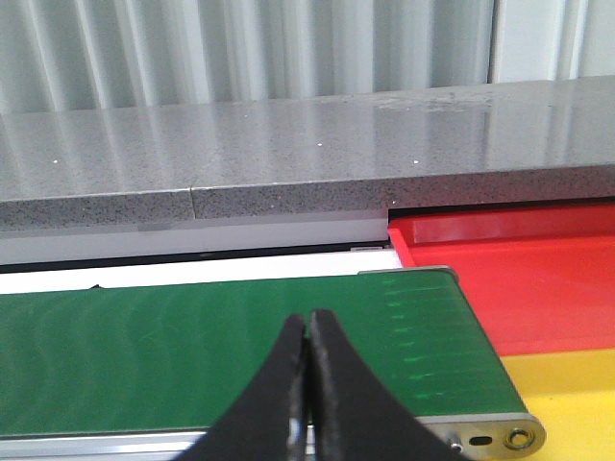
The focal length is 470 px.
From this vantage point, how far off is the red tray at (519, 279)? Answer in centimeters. approximately 49.1cm
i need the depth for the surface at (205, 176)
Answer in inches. approximately 22.3in
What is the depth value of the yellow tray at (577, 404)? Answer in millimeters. approximately 334mm
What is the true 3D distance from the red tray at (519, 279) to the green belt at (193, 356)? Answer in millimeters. approximately 348mm
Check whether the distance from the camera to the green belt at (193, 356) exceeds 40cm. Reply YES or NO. NO
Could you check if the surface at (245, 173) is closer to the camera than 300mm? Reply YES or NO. NO
